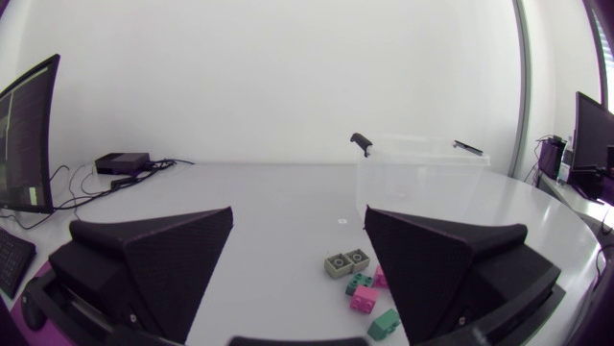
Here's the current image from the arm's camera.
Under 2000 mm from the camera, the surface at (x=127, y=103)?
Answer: yes
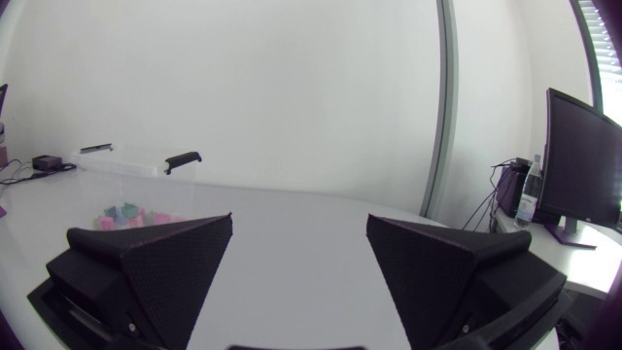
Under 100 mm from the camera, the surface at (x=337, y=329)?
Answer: no
